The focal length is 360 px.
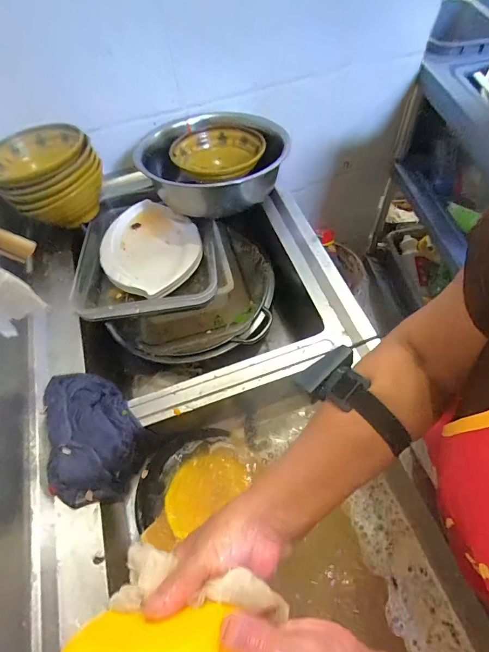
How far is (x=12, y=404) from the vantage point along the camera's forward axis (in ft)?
1.776

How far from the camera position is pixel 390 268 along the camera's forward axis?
1.350 metres

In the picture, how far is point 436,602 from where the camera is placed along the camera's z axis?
511 mm

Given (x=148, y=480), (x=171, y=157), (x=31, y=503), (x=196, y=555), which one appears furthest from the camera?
(x=171, y=157)

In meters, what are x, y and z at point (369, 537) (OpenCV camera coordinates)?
(0.191, 0.324, 0.552)

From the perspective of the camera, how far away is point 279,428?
0.661 meters

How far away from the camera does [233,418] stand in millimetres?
663

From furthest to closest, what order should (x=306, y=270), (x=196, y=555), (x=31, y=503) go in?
(x=306, y=270) > (x=31, y=503) > (x=196, y=555)

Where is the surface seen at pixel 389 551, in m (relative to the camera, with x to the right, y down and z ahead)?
(0.217, 0.338, 0.541)

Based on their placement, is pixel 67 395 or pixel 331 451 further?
pixel 67 395

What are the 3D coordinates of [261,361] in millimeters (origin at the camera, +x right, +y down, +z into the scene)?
(27, 58, 589)

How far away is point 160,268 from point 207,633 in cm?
57.5

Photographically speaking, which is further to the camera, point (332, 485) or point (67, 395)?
point (67, 395)

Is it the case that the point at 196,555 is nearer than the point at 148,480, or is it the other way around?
the point at 196,555

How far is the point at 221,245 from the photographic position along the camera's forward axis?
781mm

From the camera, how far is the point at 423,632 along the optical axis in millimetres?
488

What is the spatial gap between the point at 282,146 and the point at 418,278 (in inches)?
30.99

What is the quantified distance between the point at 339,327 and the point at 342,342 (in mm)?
26

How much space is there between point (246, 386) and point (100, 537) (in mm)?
285

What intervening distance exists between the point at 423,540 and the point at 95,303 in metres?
0.695

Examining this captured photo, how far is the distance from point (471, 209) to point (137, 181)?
0.902 m

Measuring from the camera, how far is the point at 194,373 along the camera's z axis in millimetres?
824

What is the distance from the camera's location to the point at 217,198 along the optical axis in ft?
2.397
